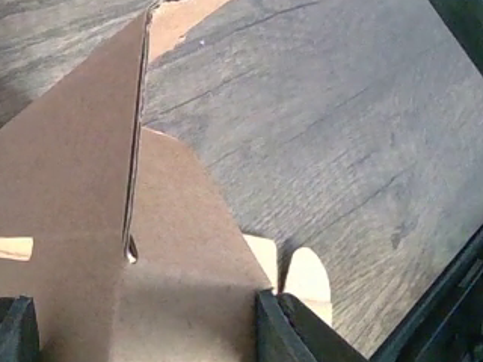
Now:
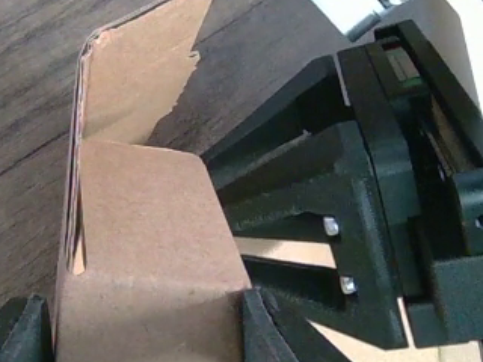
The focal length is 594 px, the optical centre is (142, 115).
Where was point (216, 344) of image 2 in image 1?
moved
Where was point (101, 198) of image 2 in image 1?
moved
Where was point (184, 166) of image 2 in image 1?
moved
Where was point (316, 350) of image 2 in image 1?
on the gripper
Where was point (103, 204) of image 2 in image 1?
moved
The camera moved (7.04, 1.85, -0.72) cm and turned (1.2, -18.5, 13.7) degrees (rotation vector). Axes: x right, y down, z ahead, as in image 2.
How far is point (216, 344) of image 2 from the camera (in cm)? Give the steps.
Match in image 1: it moved, so can't triangulate
Estimated depth ≈ 8.7 cm
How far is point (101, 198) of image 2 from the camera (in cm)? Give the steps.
Match in image 1: it moved, so can't triangulate
Estimated depth ≈ 10.5 cm
